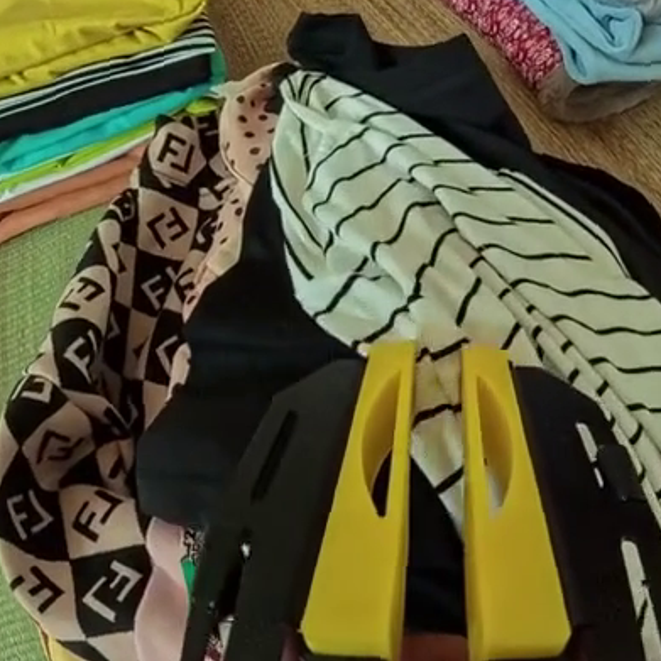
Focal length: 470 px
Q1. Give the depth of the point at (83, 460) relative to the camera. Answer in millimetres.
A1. I'd estimate 222 mm.

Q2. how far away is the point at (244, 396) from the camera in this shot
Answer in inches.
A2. The depth is 7.2 in.

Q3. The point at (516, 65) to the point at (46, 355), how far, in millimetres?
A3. Close to 478 mm.

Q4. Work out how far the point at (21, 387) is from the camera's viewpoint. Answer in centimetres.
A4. That's 20.2 cm.

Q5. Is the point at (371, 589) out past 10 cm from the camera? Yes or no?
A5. no

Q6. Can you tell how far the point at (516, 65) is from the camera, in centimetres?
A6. 42.2 cm, roughly.

